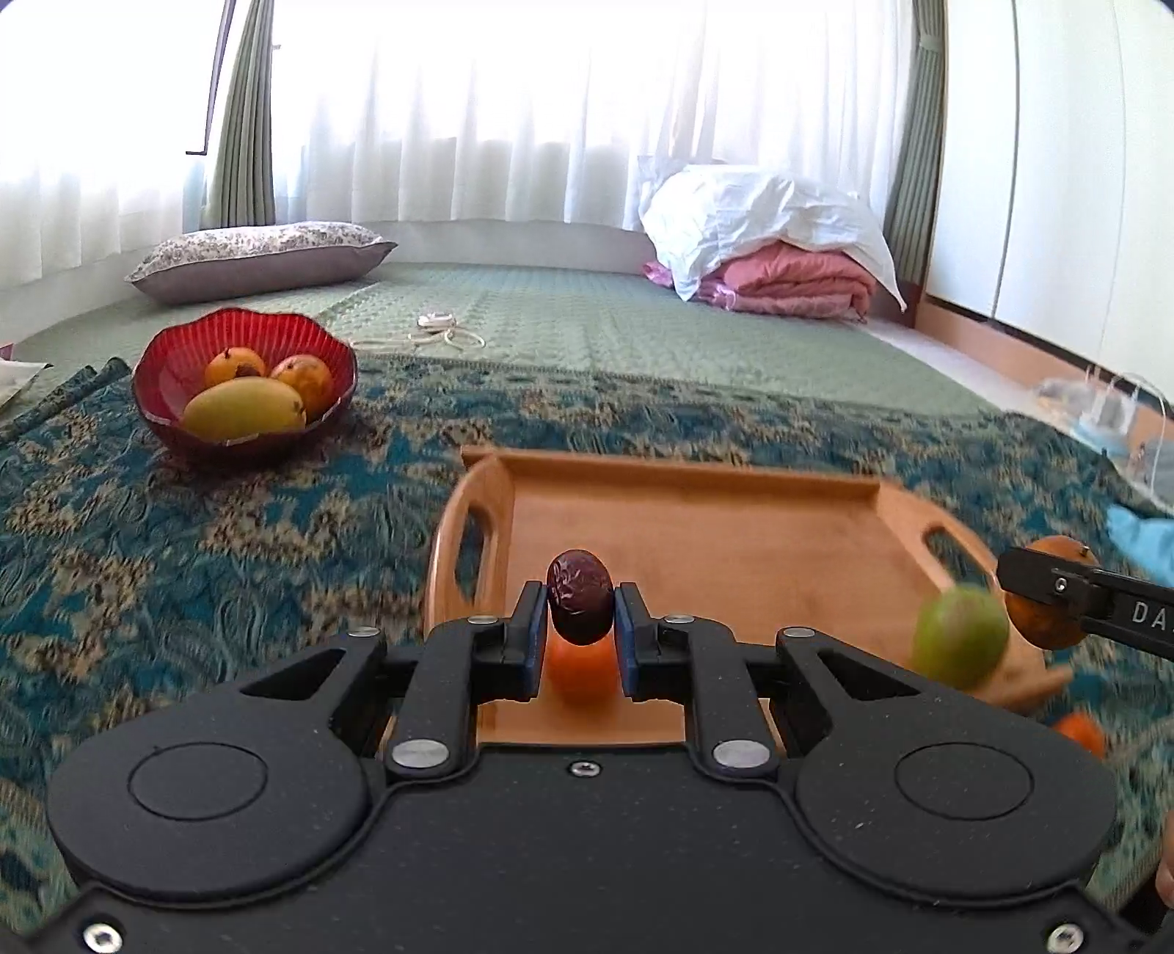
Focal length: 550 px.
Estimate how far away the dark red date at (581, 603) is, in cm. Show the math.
Actual span ≈ 2.7 cm
Endpoints: (576, 550), (586, 645)
Span in pixels = √((586 − 576)² + (645 − 550)²) = 96 px
Distance = focal length × actual span ÷ span in pixels = 550 × 2.7 ÷ 96 = 15.5 cm
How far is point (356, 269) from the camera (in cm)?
120.7
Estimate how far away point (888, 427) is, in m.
0.645
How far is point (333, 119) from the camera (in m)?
1.340
